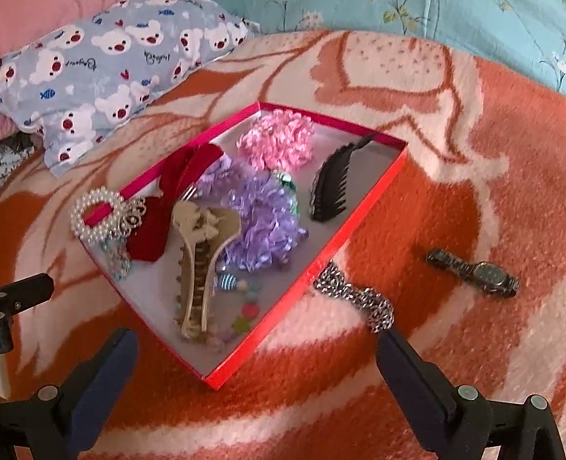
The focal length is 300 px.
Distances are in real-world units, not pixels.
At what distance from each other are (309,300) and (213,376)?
0.091 meters

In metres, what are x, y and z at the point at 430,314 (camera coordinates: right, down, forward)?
(0.108, 0.059, 0.191)

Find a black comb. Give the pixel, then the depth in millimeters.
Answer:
[333,185], 256 millimeters

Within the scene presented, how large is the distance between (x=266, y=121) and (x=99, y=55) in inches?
14.25

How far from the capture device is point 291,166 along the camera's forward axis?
0.980ft

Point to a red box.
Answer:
[360, 216]

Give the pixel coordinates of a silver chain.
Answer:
[360, 296]

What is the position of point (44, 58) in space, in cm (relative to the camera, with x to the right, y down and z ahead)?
(-40.8, -31.7, 33.0)

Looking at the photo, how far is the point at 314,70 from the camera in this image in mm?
472

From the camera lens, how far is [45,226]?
0.305 metres

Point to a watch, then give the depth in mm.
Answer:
(476, 274), 196 mm

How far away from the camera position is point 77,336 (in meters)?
0.187

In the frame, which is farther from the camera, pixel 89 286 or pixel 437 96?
pixel 437 96

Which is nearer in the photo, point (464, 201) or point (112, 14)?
point (464, 201)

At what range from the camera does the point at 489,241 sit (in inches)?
8.87

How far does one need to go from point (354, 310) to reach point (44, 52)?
0.615 m

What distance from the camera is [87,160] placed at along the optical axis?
40.9 cm

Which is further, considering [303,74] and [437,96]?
[303,74]

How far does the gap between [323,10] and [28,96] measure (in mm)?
589

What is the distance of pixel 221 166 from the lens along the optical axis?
0.284 meters

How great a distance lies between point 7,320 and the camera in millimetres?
93
